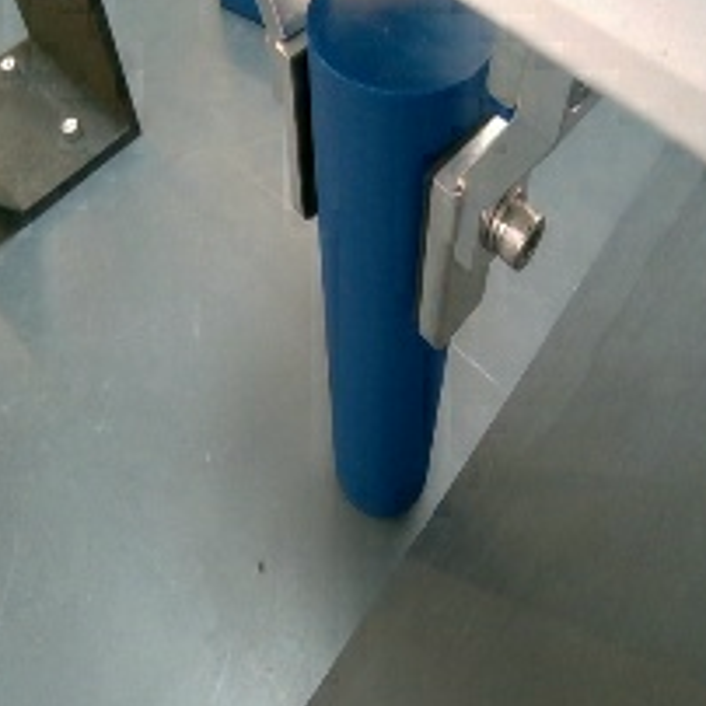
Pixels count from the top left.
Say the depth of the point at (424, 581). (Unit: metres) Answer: 0.187 metres
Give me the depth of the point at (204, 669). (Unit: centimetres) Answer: 19.9 centimetres
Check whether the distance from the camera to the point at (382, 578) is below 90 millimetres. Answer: no
